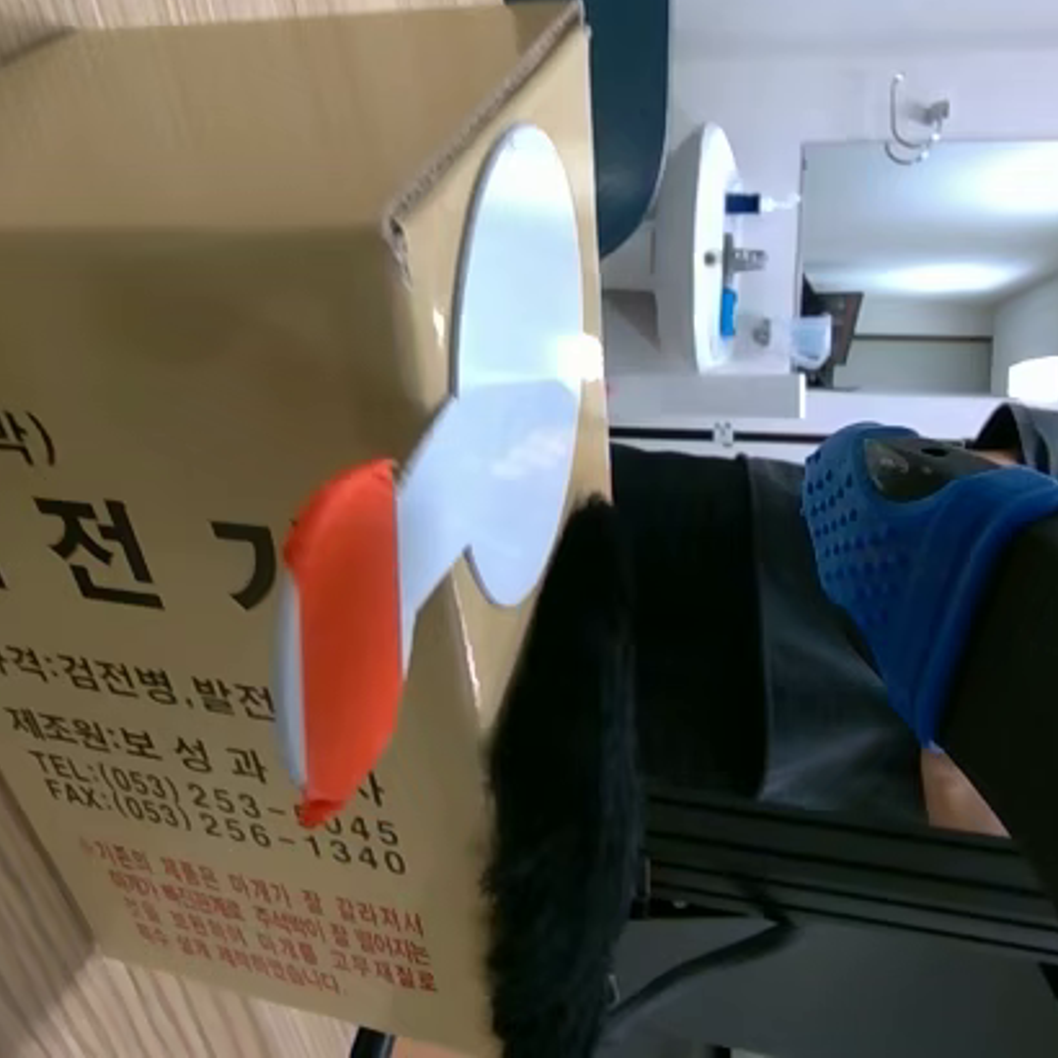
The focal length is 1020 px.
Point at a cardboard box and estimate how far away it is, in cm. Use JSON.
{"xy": [117, 336], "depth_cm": 11.9}
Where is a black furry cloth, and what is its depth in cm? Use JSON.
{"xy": [558, 855], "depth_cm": 15.7}
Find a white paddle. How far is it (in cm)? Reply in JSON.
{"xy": [514, 401], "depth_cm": 13.7}
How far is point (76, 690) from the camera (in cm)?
16.6
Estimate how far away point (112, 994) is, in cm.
24.4
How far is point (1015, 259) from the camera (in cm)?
271.7
